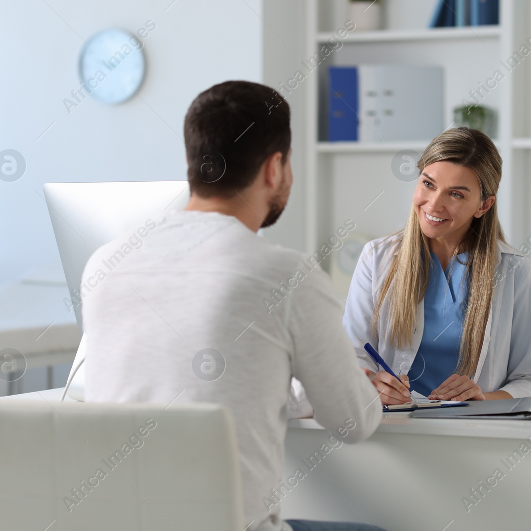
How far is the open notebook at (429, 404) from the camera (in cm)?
543.1
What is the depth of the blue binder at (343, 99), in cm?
753.5
